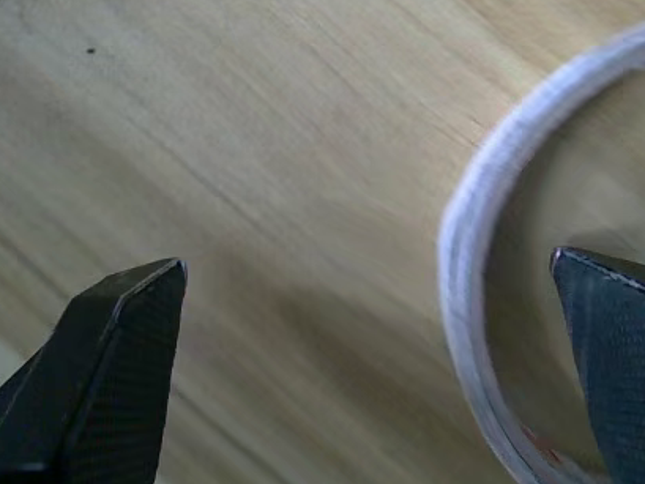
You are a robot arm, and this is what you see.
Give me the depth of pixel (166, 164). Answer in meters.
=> 0.117 m
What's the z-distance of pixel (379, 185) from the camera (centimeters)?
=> 11.2 cm
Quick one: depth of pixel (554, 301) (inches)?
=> 4.3 in
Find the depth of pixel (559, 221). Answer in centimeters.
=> 11.0 cm
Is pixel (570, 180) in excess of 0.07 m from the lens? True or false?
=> True
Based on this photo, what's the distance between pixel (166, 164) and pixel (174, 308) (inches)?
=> 1.4 in
